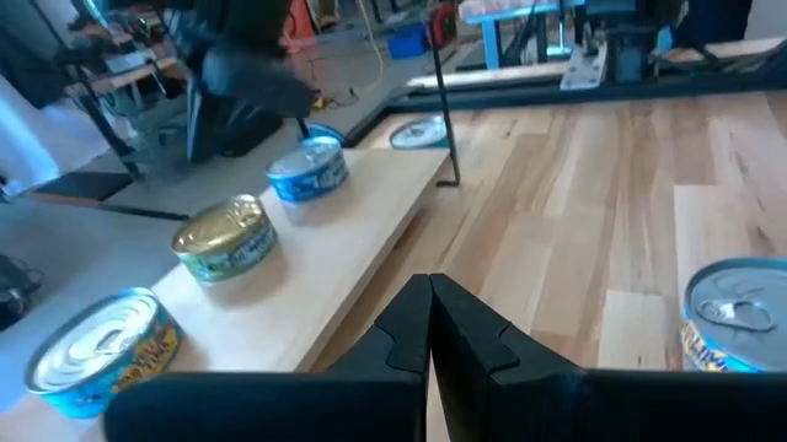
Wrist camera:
Prompt: Can I get the width of the blue-labelled tin located at (310, 172)?
Response: 0.079 m

Prompt: Based on this photo, what's the distance between the yellow label located at (154, 350) and the blue-labelled tin located at (310, 172)?
Response: 0.206 m

Prompt: depth of the blue-labelled tin located at (310, 172)
Response: 0.398 m

